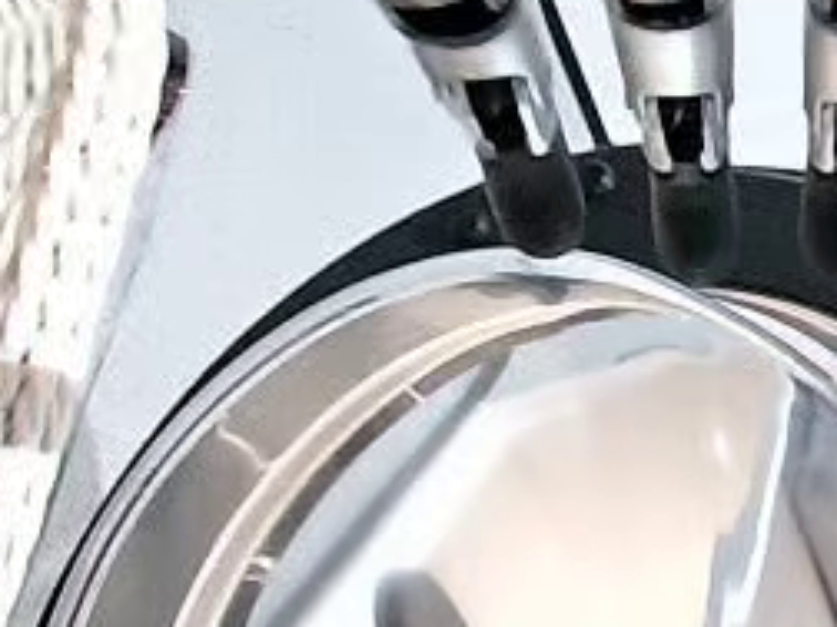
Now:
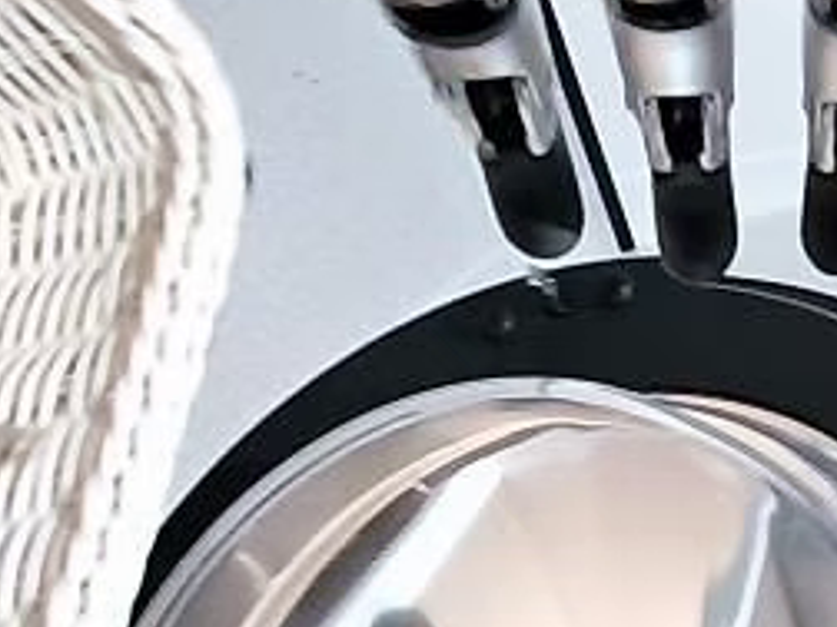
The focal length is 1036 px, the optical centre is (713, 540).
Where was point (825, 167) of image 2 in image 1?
on the gripper
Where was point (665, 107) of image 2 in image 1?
on the gripper
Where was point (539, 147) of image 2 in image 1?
on the gripper
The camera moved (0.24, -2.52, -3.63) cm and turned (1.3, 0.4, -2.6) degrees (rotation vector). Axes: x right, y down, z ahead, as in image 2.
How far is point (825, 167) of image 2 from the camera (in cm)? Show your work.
In image 1: it moves with the camera, so can't triangulate
Estimated depth ≈ 17.0 cm
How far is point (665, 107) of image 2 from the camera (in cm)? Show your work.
In image 1: it moves with the camera, so can't triangulate
Estimated depth ≈ 15.9 cm
